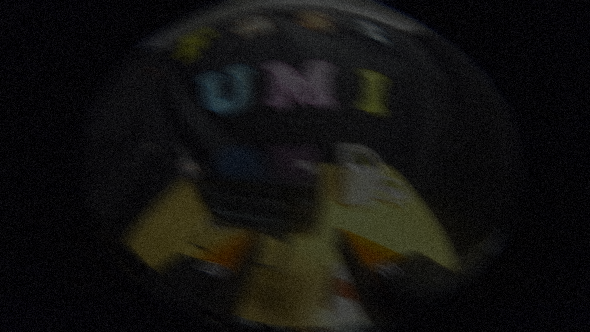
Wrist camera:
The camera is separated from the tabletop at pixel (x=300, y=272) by 26.7 centimetres.
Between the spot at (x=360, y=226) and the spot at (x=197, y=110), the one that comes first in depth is the spot at (x=360, y=226).
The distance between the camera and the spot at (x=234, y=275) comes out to 6.2 centimetres.
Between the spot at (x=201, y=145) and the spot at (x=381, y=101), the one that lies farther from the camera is the spot at (x=201, y=145).
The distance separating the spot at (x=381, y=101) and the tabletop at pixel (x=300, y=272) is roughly 95.0 centimetres.
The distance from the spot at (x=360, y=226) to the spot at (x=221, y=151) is 85.1 centimetres.
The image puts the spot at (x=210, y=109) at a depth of 68.8 centimetres.
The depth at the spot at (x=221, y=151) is 82.6 centimetres.
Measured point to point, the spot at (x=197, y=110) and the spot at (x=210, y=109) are 9.8 centimetres apart.
